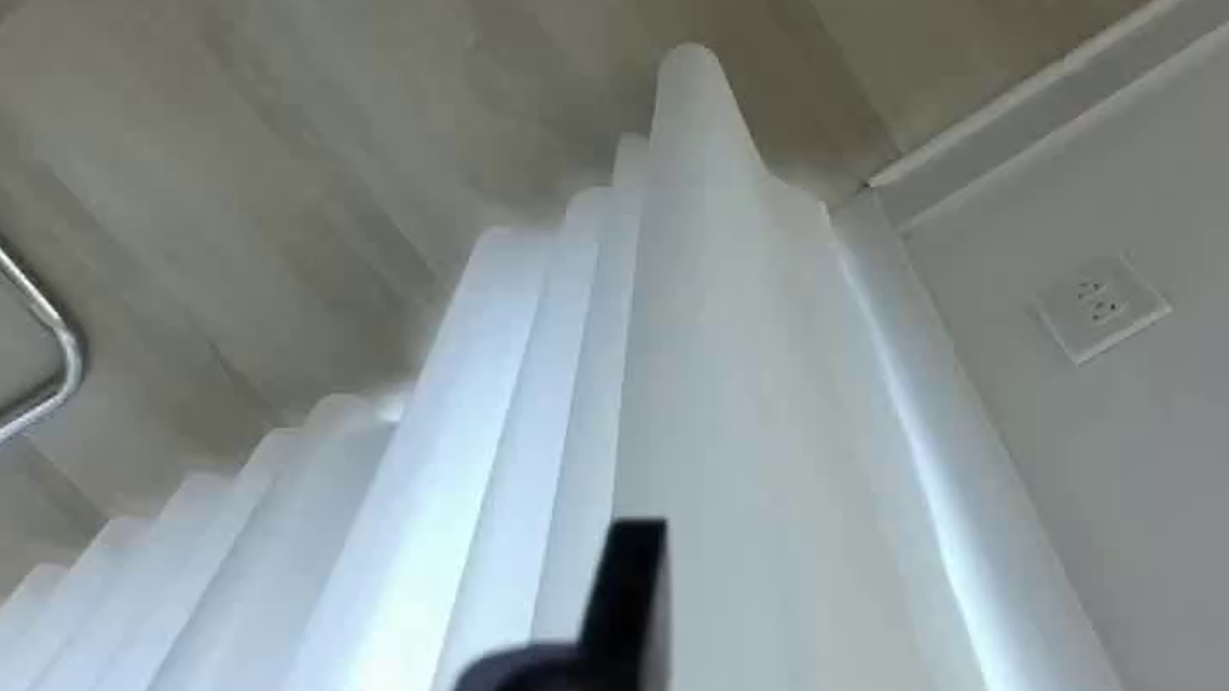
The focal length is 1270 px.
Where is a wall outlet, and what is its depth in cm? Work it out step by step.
Location: (1103, 305)
Edges: (1052, 336), (1140, 280)
Apparent size = sqrt((1140 - 1052)**2 + (336 - 280)**2) = 104 px
True size ~ 6.7 cm
Distance = focal length * true size / apparent size = 1270 * 6.7 / 104 = 81.8 cm
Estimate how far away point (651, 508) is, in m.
0.47
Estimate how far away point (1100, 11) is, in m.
1.17
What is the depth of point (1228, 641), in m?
0.56
